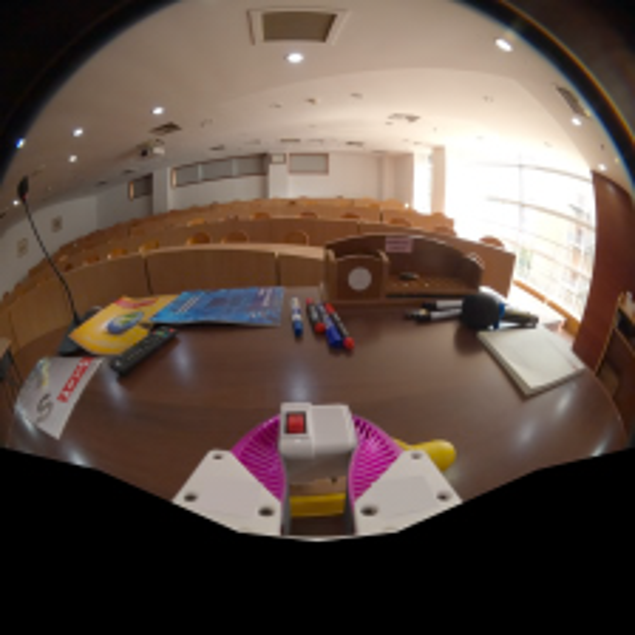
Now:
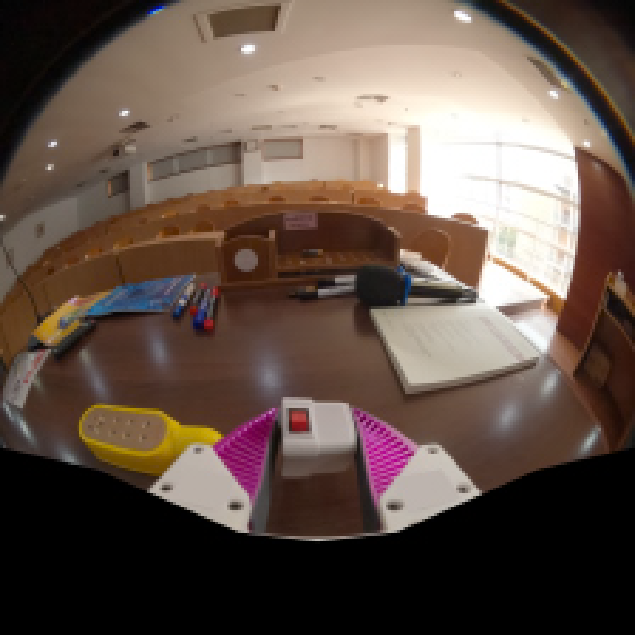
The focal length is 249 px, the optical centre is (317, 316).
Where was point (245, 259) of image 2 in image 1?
[358, 278]
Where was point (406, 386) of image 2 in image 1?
[526, 390]
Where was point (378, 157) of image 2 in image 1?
[402, 176]
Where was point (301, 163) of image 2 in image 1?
[327, 178]
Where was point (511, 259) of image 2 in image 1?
[531, 282]
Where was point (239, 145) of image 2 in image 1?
[265, 157]
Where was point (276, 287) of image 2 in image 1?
[385, 308]
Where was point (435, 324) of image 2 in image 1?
[523, 344]
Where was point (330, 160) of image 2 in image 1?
[355, 177]
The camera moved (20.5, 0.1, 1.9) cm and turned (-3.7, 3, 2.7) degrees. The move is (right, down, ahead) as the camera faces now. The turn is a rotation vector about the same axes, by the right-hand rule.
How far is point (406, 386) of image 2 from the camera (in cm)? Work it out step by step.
In image 1: (526, 390)
Lens distortion: too large to triangulate
Depth by eye ≈ 25.8 cm
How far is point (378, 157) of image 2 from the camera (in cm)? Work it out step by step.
In image 1: (402, 176)
Lens distortion: too large to triangulate
Depth by eye ≈ 560.8 cm
